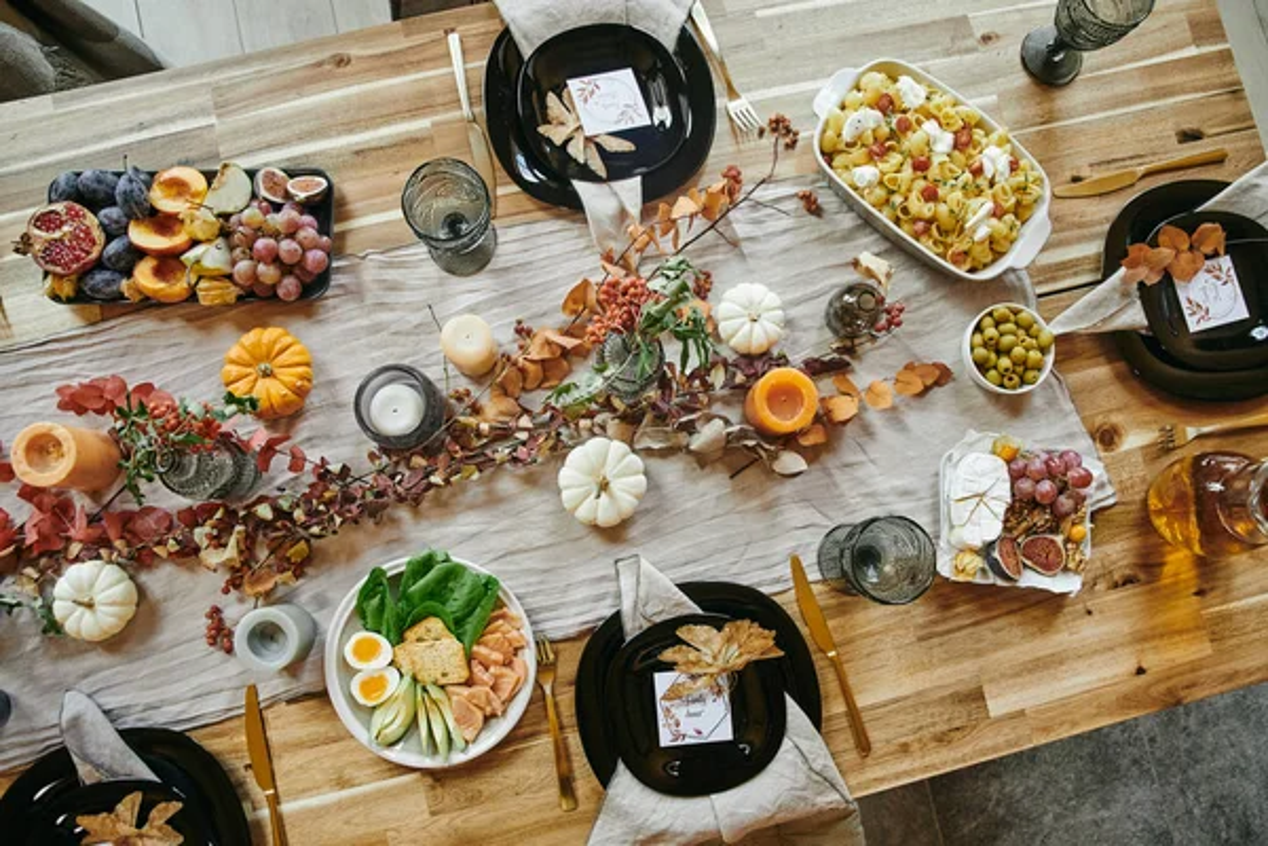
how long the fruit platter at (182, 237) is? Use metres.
0.34 metres
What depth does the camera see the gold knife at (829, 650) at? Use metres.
1.30 metres
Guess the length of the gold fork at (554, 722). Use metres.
0.18 metres
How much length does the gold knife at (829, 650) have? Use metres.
0.23 metres
